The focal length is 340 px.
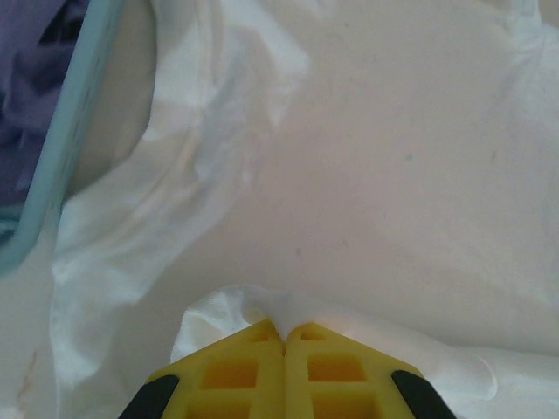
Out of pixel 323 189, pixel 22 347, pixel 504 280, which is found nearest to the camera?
pixel 22 347

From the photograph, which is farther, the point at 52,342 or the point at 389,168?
the point at 389,168

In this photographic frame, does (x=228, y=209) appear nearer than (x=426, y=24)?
Yes

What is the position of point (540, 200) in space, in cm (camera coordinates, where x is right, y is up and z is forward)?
(25.0, 0.8, 32.7)

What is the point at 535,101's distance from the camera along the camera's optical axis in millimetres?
323

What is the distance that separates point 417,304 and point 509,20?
26.6 cm

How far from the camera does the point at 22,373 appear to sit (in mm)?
166

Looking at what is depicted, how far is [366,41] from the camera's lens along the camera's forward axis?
24.5 cm

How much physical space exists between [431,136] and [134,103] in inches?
8.51

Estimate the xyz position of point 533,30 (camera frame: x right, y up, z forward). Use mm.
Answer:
(238, 168, 320)

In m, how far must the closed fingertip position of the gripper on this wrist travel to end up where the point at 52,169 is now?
0.08

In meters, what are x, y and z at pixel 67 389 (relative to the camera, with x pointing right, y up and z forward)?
(-0.108, -0.092, 0.174)

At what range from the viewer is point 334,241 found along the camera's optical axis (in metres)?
0.24

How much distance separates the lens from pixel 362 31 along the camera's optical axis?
24.3 cm

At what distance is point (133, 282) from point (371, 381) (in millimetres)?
157

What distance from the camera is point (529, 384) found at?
31.5cm

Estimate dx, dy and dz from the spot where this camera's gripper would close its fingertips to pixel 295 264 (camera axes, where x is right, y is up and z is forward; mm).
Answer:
(9, -1, 131)

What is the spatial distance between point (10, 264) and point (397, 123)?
0.24 m

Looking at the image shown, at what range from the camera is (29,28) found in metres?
0.13

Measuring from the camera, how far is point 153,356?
19.0 cm

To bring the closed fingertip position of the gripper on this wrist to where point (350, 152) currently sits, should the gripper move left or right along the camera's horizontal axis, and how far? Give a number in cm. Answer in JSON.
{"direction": "right", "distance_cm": 4.8}

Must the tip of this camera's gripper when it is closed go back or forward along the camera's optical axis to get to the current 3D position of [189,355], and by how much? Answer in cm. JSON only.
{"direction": "back", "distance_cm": 2.2}

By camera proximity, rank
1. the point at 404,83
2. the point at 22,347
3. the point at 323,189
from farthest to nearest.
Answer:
the point at 404,83
the point at 323,189
the point at 22,347

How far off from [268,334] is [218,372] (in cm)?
1.5

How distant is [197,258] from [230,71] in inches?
4.47

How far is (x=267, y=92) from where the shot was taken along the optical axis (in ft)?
0.71

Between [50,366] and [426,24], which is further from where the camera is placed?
[426,24]
